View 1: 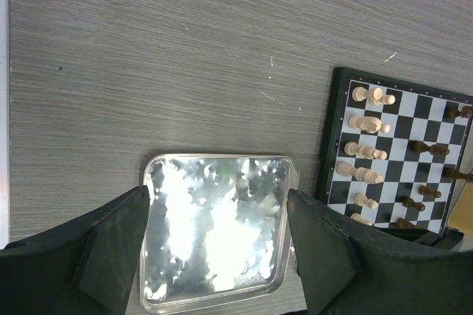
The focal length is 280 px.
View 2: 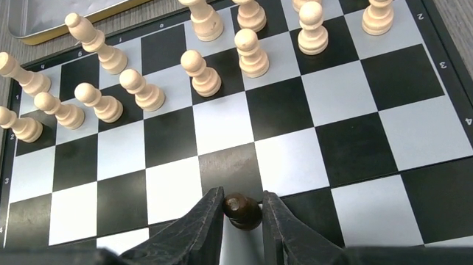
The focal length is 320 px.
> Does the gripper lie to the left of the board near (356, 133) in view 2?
yes
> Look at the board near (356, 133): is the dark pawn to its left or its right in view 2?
left
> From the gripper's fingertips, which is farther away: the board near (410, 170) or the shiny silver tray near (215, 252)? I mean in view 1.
board
